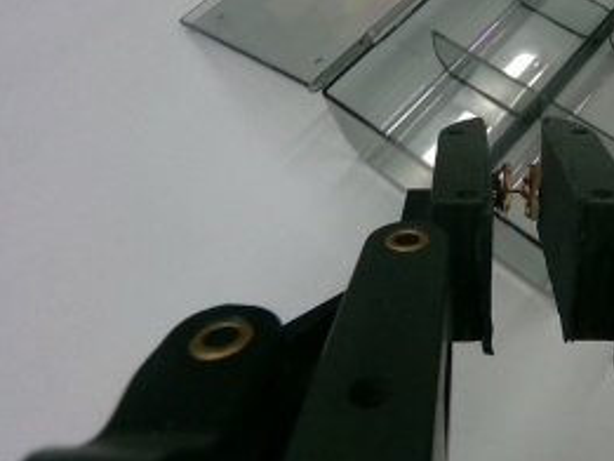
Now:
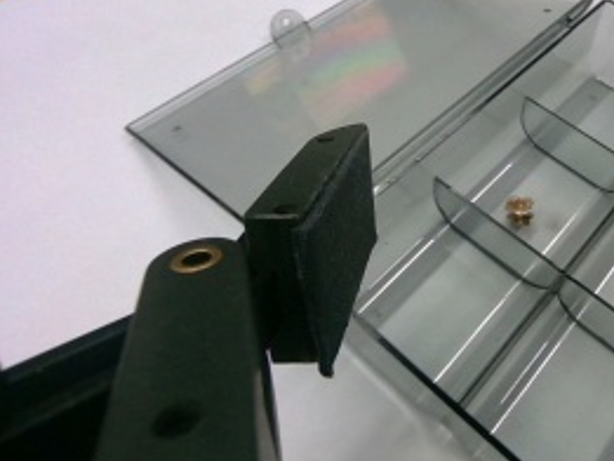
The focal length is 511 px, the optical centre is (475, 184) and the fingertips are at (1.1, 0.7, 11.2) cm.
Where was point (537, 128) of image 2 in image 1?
out of view
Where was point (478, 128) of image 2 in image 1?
out of view
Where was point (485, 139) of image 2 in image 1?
[478, 1]
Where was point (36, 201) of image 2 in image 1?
[122, 84]
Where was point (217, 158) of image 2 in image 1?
[258, 37]
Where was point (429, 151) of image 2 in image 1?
[419, 4]
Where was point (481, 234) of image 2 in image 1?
[476, 78]
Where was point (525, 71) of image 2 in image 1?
out of view
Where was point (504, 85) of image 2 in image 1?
out of view
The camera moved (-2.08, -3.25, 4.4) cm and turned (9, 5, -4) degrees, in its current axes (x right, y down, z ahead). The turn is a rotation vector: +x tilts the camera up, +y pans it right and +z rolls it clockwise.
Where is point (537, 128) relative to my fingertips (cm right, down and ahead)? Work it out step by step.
Match in image 1: out of view, so can't triangulate
Depth ~ 22.9 cm
Right of the camera = (x - centre x) * depth / focal length = (537 - 475) * 22.9 / 511 = 2.8 cm
Down from the camera = (y - centre y) * depth / focal length = (128 - 184) * 22.9 / 511 = -2.5 cm
From the fingertips = (right, down, depth) - fingertips = (2.8, -2.5, 22.9) - (1.1, 0.7, 11.2) = (1.7, -3.2, 11.7) cm
Between the fingers? no
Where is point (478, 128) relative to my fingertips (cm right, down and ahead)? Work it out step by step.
Match in image 1: out of view, so can't triangulate
Depth ~ 20.3 cm
Right of the camera = (x - centre x) * depth / focal length = (478 - 475) * 20.3 / 511 = 0.1 cm
Down from the camera = (y - centre y) * depth / focal length = (128 - 184) * 20.3 / 511 = -2.2 cm
From the fingertips = (right, down, depth) - fingertips = (0.1, -2.2, 20.3) - (1.1, 0.7, 11.2) = (-1.0, -2.9, 9.1) cm
Between the fingers? no
